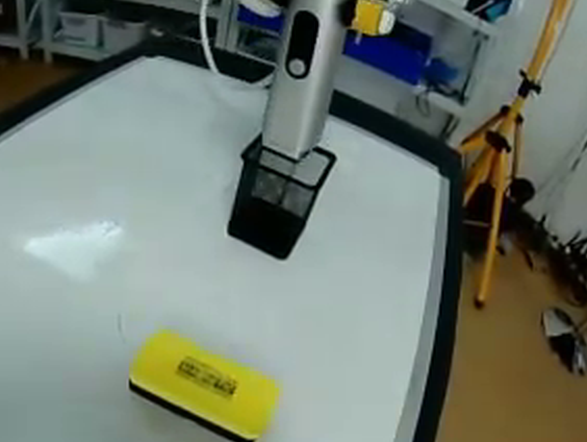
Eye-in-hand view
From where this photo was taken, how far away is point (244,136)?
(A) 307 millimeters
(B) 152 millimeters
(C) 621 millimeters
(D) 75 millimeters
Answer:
C
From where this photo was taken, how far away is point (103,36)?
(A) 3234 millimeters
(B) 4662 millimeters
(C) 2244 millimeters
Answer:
C
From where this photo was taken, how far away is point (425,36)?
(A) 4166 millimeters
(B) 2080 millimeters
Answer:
B
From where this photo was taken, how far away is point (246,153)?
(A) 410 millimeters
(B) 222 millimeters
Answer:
A
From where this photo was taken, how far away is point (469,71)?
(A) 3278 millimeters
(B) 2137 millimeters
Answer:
B
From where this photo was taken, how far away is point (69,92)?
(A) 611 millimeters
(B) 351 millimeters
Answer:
A
